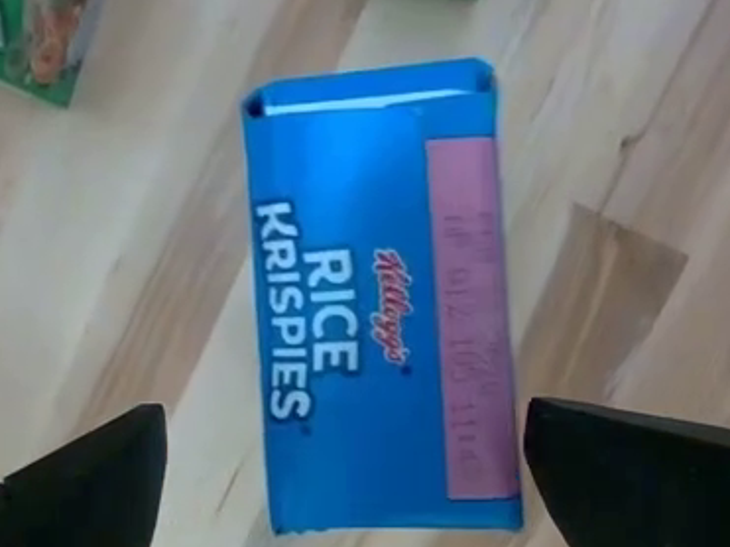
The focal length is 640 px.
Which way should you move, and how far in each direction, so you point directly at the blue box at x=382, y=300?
0.4 centimeters to the right; 2.6 centimeters up

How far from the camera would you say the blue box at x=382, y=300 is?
9.4 centimeters

